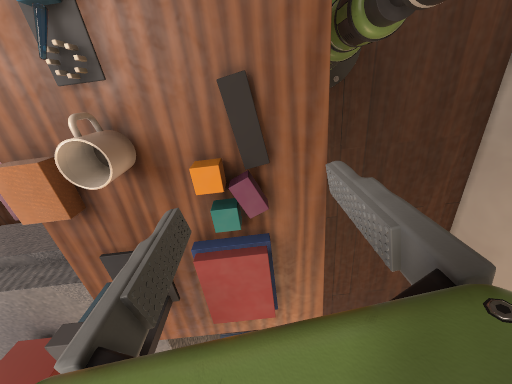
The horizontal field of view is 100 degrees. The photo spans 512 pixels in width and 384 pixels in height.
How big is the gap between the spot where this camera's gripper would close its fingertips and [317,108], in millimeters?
351

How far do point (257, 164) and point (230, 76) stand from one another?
17.2 centimetres

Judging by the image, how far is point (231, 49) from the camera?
37.8 centimetres

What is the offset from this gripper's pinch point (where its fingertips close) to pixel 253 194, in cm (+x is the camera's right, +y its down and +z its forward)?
(-0.4, 0.0, 30.9)

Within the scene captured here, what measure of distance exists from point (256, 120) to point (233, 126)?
47mm

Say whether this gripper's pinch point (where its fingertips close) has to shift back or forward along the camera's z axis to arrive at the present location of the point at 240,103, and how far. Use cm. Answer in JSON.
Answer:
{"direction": "forward", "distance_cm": 25.4}

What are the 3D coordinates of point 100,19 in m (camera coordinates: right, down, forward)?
(-0.259, -0.287, 0.354)

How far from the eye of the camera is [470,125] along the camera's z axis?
1.245 meters

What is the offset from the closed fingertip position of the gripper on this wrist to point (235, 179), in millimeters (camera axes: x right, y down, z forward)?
(-44, -33, 323)

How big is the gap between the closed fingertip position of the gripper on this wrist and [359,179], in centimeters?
6.7

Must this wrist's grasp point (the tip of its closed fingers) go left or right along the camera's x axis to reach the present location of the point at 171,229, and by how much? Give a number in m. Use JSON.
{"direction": "left", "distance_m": 0.050}

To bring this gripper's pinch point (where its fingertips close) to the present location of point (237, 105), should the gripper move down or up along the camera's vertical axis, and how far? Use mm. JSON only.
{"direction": "up", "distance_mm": 169}

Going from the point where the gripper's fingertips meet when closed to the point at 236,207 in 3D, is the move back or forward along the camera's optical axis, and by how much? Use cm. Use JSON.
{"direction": "forward", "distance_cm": 31.8}

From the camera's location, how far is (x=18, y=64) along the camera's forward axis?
378mm

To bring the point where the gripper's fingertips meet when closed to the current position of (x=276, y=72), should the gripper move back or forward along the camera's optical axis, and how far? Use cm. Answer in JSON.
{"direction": "forward", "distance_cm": 24.9}

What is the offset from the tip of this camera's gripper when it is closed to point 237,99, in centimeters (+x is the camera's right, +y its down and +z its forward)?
(-3.3, -17.8, 25.1)

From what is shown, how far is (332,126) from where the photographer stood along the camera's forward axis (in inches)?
48.19

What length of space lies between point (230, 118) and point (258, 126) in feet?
0.185

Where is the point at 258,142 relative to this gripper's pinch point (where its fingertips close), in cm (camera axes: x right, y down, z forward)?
(0.6, -10.6, 28.7)

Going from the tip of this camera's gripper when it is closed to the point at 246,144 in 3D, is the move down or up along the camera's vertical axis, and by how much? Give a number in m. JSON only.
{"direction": "up", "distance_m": 0.102}
